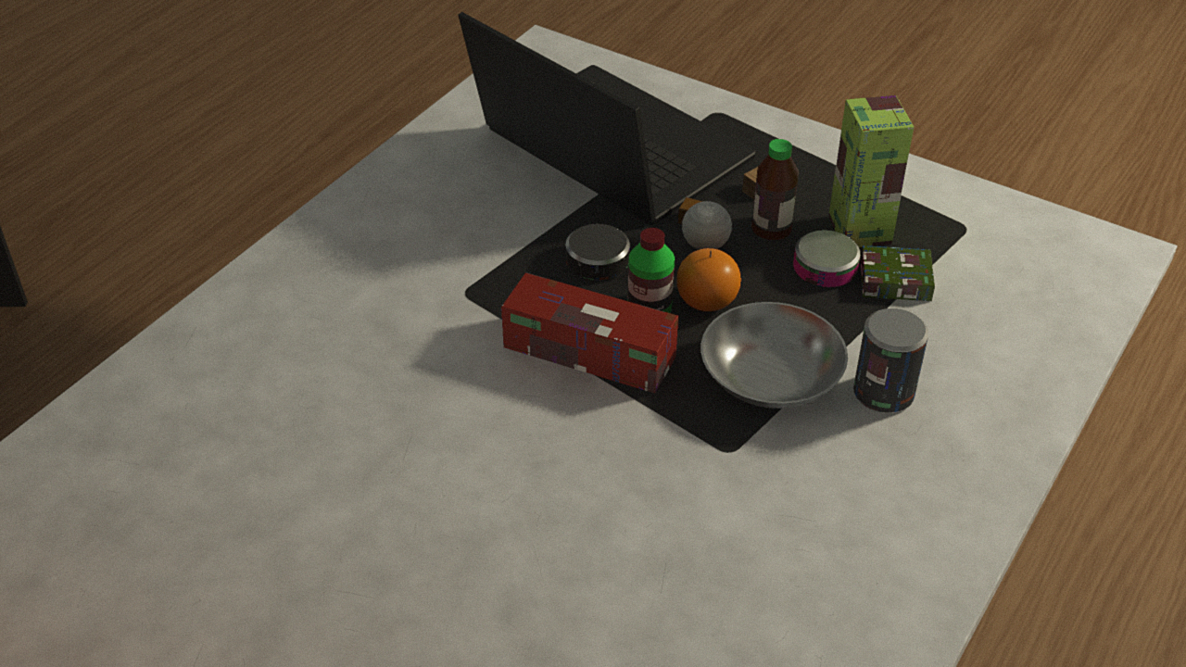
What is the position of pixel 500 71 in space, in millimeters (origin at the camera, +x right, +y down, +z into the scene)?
(-129, -366, 1989)

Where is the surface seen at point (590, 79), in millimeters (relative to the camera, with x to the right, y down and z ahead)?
(-4, -396, 2214)

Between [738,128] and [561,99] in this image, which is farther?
[738,128]

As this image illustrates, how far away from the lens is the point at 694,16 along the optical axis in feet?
11.978

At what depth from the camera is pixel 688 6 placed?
145.20 inches

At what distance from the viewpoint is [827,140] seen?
211.7cm

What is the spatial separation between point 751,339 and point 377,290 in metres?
0.494

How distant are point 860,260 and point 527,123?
0.510m

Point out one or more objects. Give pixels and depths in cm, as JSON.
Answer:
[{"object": "can", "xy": [890, 360], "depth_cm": 164.3}, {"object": "box", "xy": [897, 273], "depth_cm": 185.2}]

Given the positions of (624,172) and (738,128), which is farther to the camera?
(738,128)

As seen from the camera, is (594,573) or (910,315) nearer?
(594,573)

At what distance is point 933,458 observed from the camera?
165.4cm

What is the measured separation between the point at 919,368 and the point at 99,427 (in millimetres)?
972

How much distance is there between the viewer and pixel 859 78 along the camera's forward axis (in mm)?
3441

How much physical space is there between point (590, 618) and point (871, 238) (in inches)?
28.28

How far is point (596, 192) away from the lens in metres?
2.017

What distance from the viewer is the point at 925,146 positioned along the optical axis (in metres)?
3.235

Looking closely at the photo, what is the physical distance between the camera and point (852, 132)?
1836mm
